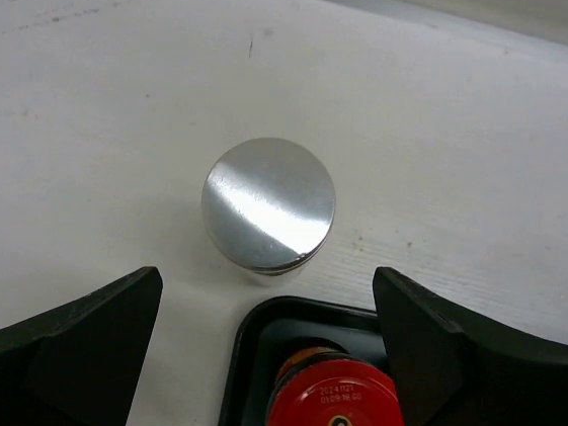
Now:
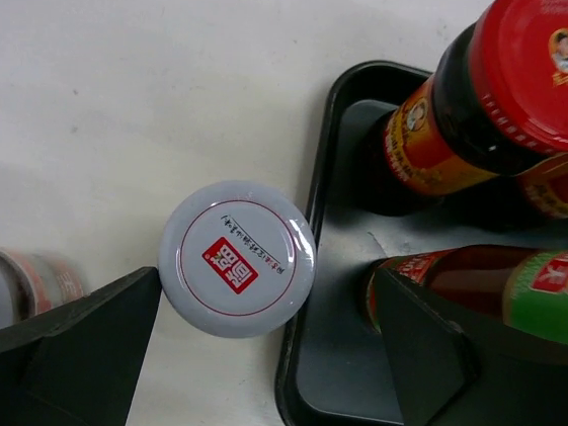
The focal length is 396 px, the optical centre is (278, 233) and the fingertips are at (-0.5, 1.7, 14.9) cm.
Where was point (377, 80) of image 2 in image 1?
[287, 307]
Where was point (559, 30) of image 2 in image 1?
[336, 416]
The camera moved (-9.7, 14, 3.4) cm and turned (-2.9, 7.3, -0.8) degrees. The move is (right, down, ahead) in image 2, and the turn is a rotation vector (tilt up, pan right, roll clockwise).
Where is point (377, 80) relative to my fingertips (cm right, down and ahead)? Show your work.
Same point in image 1: (287, 307)
Lens distortion: small
With the camera's turn undone = (287, 307) rotated by (2.9, -7.3, 0.8) degrees = (236, 287)
Disparity in y = 287 − 80 = 207 px
Pixels from centre = 287 − 233 = 54 px
Depth = (focal length × move down − pixels from centre × move ahead) / disparity = (396 × 14 − 54 × 3.4) / 207 = (5544 − 183.6) / 207 = 5360.4 / 207 = 25.9 cm
Right of the camera = (x − centre x) × depth / focal length = (377 − 278) × 25.9 / 396 = 6.5 cm
Down from the camera = (y − centre y) × depth / focal length = (80 − 233) × 25.9 / 396 = -10.0 cm
Offset = (right, down, depth) − fingertips = (6.5, -10.0, 25.9) − (-0.5, 1.7, 14.9) = (7.0, -11.7, 11.0) cm
Between the fingers? no
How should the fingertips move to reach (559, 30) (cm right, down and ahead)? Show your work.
Same point in image 1: (336, 416)
Lens distortion: small
With the camera's turn undone = (336, 416) rotated by (2.9, -7.3, 0.8) degrees = (282, 391)
Disparity in y = 391 − 30 = 361 px
Pixels from centre = 391 − 233 = 158 px
Depth = (focal length × move down − pixels from centre × move ahead) / disparity = (396 × 14 − 158 × 3.4) / 361 = (5544 − 537.2) / 361 = 5006.8 / 361 = 13.9 cm
Right of the camera ≈ 10.0 cm
Down from the camera ≈ -7.2 cm
Offset = (right, down, depth) − fingertips = (10.0, -7.2, 13.9) − (-0.5, 1.7, 14.9) = (10.5, -8.9, -1.0) cm
Between the fingers? no
